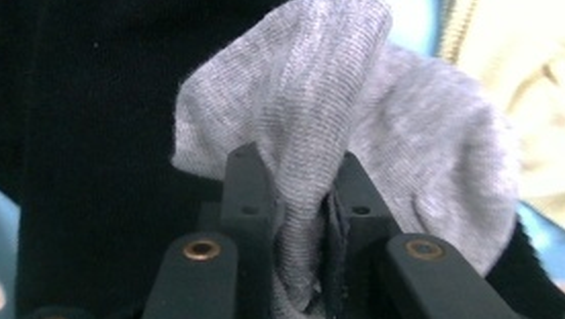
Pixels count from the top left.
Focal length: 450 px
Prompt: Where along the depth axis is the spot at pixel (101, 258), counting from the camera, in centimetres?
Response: It's about 9.4 centimetres away.

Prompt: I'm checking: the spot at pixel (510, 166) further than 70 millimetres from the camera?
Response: yes

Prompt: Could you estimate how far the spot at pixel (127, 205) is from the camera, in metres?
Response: It's roughly 0.100 metres from the lens.

